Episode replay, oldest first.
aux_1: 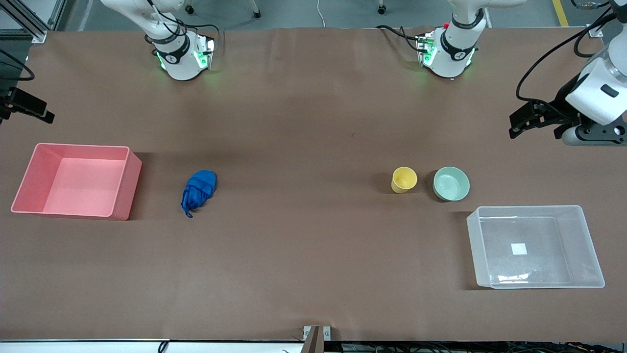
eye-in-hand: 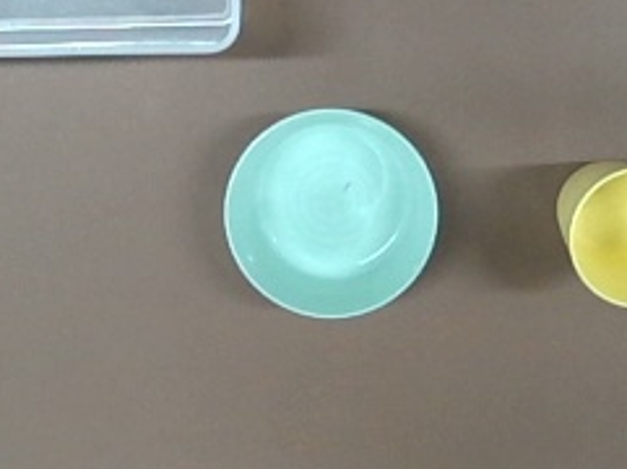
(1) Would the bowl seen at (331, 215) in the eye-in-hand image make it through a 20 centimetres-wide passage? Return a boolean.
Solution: true
